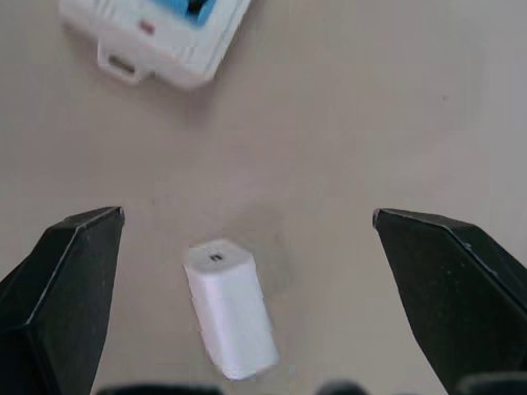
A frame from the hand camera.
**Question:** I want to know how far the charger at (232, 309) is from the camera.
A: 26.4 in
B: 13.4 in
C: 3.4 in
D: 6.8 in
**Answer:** D: 6.8 in

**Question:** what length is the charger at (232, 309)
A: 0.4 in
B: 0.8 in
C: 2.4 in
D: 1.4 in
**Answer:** C: 2.4 in

